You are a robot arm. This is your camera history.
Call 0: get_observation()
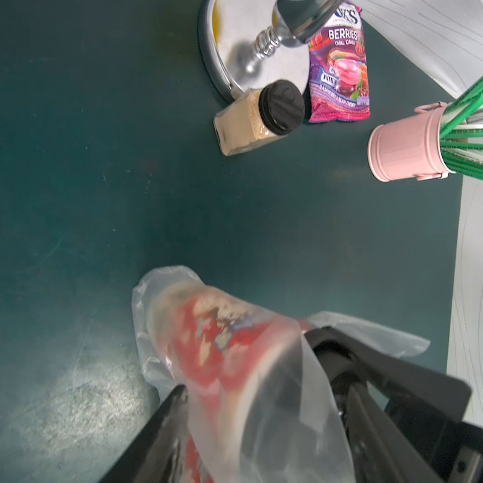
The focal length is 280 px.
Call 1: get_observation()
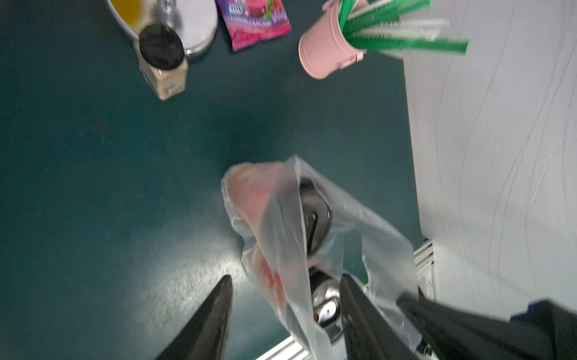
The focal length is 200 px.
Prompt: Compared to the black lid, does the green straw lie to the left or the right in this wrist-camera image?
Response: right

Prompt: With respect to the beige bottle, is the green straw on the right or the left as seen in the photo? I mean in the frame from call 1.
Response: right

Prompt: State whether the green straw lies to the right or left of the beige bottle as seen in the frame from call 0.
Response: right

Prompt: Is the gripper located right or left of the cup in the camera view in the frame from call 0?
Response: left

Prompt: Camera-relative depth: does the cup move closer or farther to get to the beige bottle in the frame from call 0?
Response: closer

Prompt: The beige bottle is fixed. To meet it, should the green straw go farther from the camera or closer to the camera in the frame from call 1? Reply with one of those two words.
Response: closer

